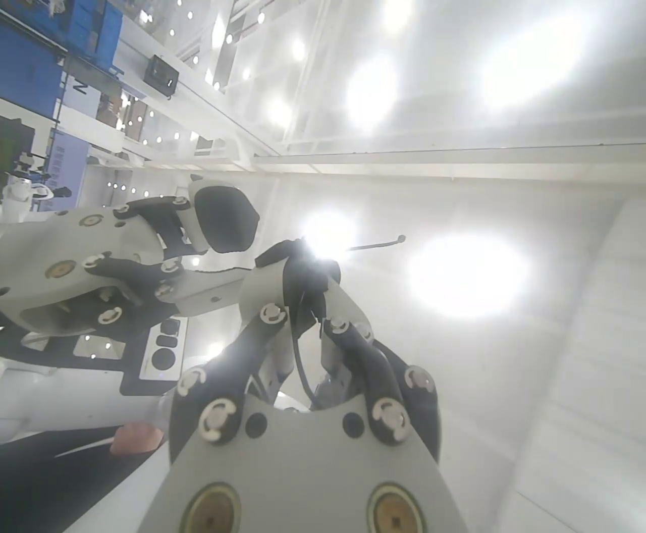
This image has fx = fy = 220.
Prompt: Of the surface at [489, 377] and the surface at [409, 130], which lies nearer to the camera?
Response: The surface at [489, 377]

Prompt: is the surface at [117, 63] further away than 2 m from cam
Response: Yes

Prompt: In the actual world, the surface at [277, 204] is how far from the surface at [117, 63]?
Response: 3.68 m

